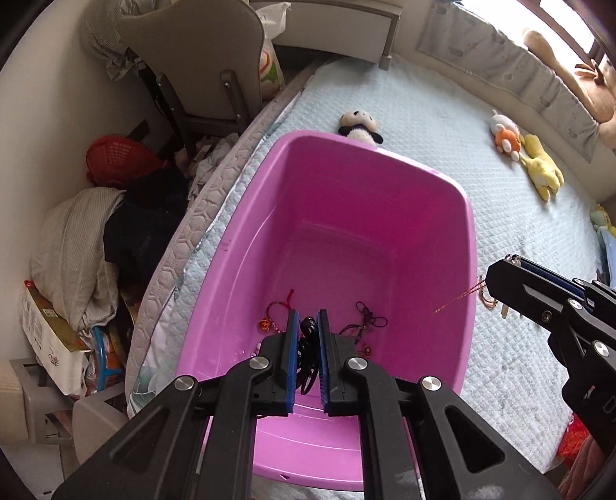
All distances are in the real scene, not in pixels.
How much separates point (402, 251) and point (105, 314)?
0.837 meters

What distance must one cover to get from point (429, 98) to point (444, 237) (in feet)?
2.244

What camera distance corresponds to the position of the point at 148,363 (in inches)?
12.21

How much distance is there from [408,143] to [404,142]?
0.039 feet

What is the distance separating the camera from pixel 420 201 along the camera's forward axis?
0.975 ft

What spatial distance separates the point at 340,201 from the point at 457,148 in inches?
19.17

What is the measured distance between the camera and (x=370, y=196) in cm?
32.6

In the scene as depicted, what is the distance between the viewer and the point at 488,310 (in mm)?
389

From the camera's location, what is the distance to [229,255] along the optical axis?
0.668 ft

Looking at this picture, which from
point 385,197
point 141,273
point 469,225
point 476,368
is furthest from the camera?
point 141,273

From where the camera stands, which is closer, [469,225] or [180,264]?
[469,225]

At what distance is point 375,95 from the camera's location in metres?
0.600

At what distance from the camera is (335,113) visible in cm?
53.5

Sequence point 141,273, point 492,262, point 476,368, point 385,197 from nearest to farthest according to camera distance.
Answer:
point 385,197 → point 476,368 → point 492,262 → point 141,273

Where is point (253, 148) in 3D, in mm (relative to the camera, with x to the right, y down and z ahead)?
(-124, -230, 501)

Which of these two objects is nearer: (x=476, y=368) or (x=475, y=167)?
(x=476, y=368)

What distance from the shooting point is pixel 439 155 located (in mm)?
528

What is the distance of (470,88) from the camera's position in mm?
739

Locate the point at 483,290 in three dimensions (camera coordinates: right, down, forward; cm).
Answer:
(37.1, 8.3, 40.5)

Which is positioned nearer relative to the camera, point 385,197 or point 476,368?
point 385,197

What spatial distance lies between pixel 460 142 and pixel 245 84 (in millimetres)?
638

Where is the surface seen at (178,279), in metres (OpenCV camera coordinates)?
(-0.230, 0.051, 0.380)

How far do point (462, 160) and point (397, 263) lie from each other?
40.8cm
